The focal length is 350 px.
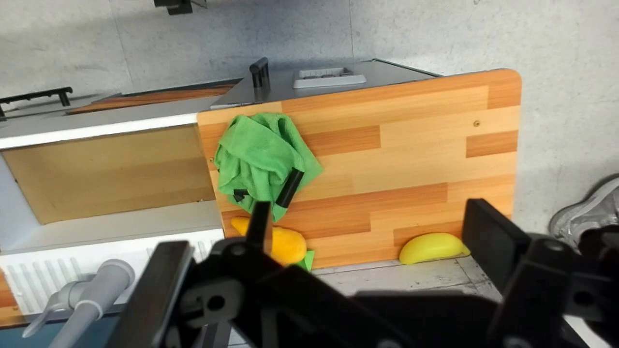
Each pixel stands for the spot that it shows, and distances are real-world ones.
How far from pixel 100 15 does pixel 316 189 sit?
83.7cm

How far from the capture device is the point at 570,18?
3.023ft

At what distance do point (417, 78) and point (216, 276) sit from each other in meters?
0.396

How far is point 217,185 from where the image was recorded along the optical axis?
1.465 feet

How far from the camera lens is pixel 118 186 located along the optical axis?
58.3 cm

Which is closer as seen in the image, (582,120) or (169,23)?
(169,23)

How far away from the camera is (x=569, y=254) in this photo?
0.102 m

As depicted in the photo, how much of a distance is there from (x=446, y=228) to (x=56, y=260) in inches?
23.14

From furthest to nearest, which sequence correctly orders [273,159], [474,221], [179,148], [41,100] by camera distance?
1. [41,100]
2. [179,148]
3. [273,159]
4. [474,221]

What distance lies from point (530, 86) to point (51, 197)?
1.158 meters

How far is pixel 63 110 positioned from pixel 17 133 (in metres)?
0.350

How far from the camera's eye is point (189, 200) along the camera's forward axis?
60.2 centimetres

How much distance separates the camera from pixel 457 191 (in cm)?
46.5

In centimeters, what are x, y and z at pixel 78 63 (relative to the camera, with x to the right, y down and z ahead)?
(-63.0, -30.4, 96.8)

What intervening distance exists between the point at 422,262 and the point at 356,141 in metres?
0.196

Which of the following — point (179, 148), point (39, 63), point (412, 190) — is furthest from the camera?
point (39, 63)

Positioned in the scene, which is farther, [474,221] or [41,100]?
[41,100]

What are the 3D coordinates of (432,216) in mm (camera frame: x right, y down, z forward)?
(166, 56, 478)

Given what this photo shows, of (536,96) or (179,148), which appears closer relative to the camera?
(179,148)

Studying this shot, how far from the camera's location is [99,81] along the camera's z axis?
0.987m

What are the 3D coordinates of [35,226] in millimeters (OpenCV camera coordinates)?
(-496, 95, 644)

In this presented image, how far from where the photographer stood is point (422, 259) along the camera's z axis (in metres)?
0.482

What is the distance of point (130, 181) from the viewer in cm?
57.8
